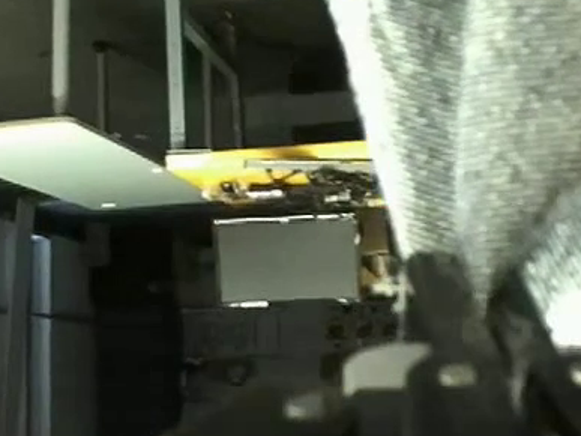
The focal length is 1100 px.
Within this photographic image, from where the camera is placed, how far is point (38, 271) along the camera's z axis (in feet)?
26.111

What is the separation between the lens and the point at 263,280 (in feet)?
14.534

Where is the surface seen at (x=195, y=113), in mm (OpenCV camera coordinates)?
(-407, -447, 4681)

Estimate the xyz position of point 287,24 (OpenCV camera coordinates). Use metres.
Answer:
(-0.017, -0.885, 5.020)

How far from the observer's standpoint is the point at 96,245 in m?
8.296

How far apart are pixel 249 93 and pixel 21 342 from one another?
11.285 ft

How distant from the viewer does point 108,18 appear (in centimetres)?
489.0

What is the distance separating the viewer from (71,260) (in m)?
8.248

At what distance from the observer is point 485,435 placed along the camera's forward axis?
0.111 metres

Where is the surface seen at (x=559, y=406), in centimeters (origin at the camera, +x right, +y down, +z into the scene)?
(2.9, 2.1, 12.3)

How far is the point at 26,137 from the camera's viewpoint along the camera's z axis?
360.0 centimetres

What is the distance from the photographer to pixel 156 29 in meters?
5.035

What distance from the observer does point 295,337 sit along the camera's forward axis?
7.570 metres
